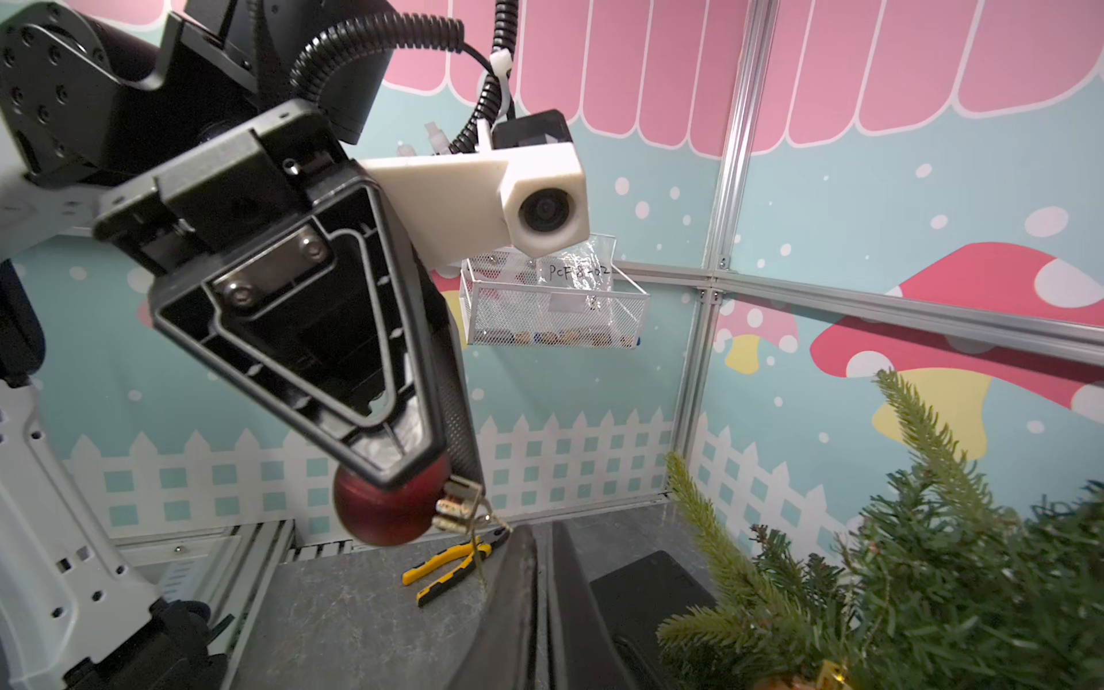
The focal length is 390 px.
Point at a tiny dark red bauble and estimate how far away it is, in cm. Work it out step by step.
Position in the image: (385, 518)
Edges: (335, 508), (437, 498)
Span in the image = sqrt((437 - 335)**2 + (508 - 498)**2) = 102 px
Real span ~ 2.4 cm
Distance from the camera = focal length * real span / span in the image = 390 * 2.4 / 102 = 9.2 cm
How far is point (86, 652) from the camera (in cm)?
25.5
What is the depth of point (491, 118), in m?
0.166
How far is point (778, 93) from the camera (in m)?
0.657
